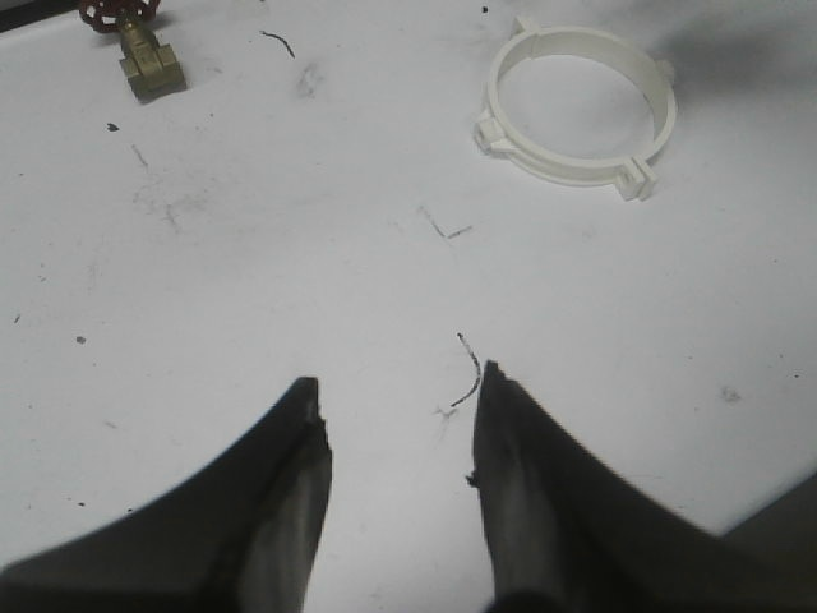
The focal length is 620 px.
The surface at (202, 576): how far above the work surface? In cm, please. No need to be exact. 26
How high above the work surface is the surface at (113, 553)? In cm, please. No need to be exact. 26
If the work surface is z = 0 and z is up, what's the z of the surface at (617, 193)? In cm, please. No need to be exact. 0
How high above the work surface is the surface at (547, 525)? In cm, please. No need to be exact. 24
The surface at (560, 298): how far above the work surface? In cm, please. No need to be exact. 0
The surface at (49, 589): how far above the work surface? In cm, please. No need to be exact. 26
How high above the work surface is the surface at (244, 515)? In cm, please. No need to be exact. 25
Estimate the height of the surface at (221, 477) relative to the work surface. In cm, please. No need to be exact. 24
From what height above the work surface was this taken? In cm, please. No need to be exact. 33
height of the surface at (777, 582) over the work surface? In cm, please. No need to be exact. 26
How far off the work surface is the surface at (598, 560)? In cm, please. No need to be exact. 25
